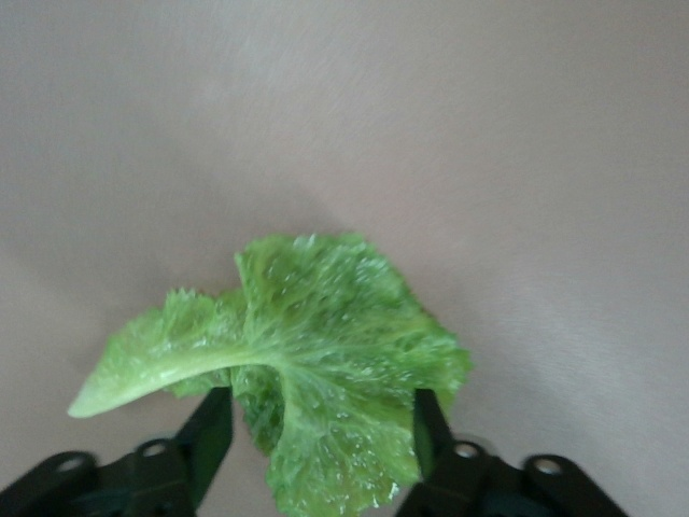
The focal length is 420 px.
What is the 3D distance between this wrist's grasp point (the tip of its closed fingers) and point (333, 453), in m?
0.030

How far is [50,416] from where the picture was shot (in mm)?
212

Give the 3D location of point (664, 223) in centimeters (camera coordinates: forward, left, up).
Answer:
(18.4, -14.1, 1.8)

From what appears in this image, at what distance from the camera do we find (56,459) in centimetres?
10.5

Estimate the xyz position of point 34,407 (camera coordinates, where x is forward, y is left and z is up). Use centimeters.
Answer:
(21.2, 16.0, -7.4)

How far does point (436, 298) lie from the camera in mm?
194

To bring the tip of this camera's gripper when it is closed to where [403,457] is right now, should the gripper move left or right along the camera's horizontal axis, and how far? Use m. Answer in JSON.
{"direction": "right", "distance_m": 0.035}

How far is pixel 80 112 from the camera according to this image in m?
0.186

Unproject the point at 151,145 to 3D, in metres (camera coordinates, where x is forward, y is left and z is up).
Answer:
(0.187, 0.089, 0.053)

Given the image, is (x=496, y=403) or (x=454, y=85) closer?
(x=454, y=85)

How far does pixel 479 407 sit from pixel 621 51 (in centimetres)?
17.0

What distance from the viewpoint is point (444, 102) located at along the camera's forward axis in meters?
0.180

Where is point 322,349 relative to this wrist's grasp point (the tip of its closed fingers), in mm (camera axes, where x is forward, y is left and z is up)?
(19, 1, 24)

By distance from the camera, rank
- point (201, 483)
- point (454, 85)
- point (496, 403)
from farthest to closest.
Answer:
point (496, 403) → point (454, 85) → point (201, 483)

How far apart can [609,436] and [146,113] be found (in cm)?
26.6

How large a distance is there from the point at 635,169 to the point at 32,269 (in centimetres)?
28.2

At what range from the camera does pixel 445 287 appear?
193 millimetres

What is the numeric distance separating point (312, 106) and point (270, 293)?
84mm

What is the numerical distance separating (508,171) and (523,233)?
0.028 metres

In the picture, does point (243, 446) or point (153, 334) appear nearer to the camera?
point (153, 334)

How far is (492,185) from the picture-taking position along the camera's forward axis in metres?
0.185

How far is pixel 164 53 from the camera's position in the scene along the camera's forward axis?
18.0cm

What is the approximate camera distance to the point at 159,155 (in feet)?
0.616

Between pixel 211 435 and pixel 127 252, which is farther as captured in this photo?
pixel 127 252

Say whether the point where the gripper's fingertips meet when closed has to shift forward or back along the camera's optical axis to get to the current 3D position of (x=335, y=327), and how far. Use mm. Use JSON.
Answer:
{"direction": "forward", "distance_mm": 21}

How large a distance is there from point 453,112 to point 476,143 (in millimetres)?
17

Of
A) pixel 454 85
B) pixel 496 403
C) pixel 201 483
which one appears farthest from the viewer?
pixel 496 403
